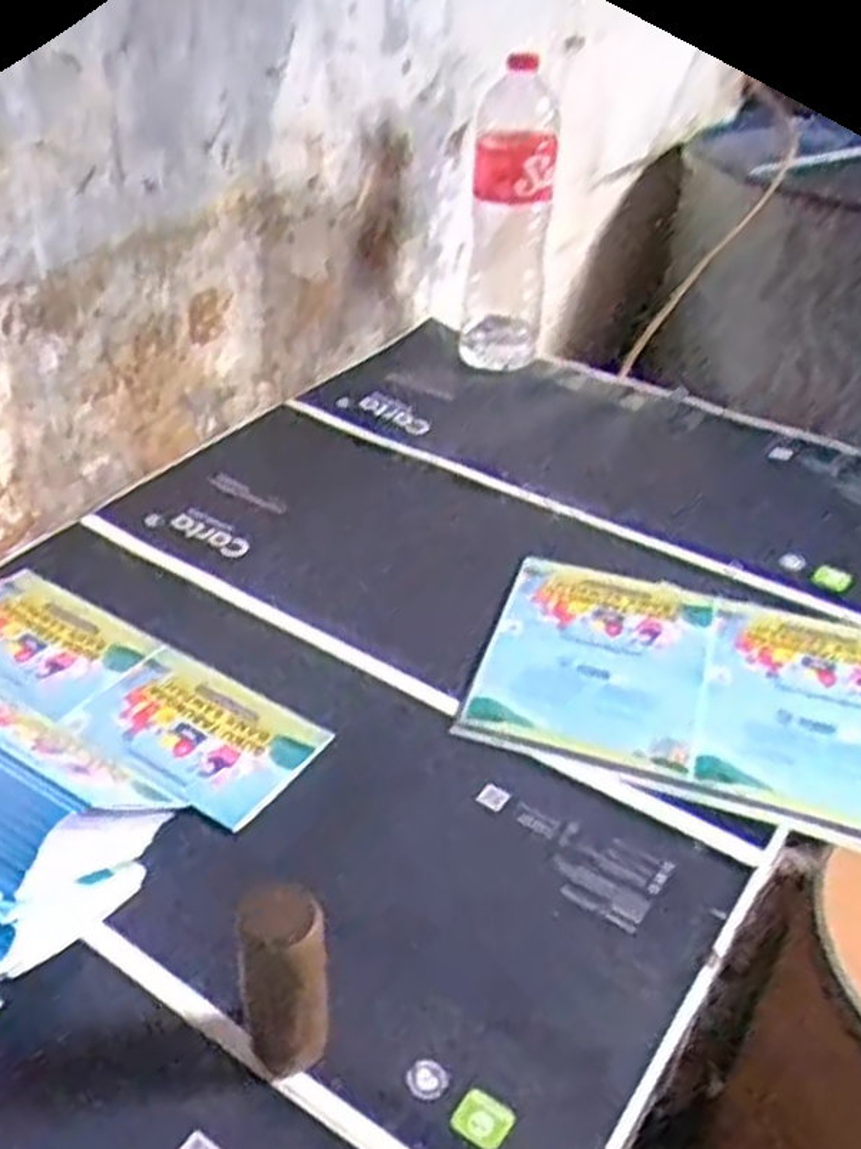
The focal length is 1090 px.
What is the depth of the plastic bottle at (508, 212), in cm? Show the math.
Edges: (526, 50), (493, 371)
Real size ≈ 35.6 cm
Size in the image = √((526 - 493)² + (371 - 50)²) = 323 px
Distance = focal length × real size / size in the image = 1090 × 35.6 / 323 = 120.1 cm
